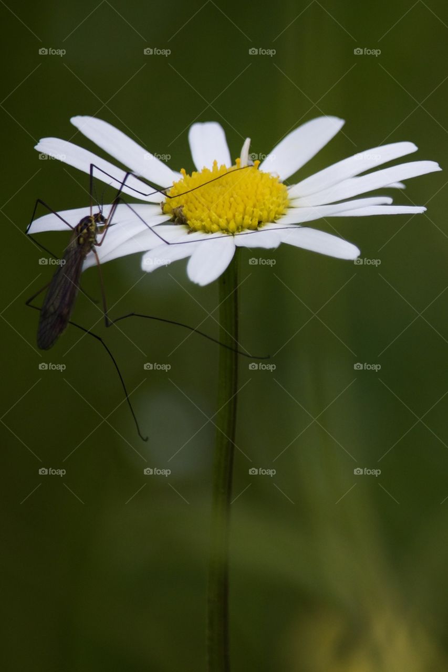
What's the crane fly near (72, 277)'s width, in cm? Digits only.
2.8

How long is the daisy flower near (230, 197) at its longest point, in cm? Digits only.
4.8

Longest visible extent of the white petal near (368, 182), in cm? Digits only.
1.7

